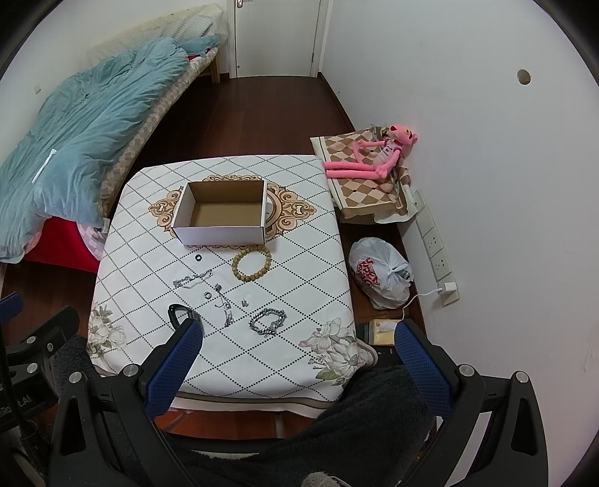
the spot at pixel (489, 285)/the spot at pixel (336, 123) farther from lens: spot at pixel (336, 123)
the spot at pixel (486, 327)/the spot at pixel (377, 179) farther from lens: spot at pixel (377, 179)
the spot at pixel (273, 240)/the spot at pixel (367, 115) farther from lens: spot at pixel (367, 115)
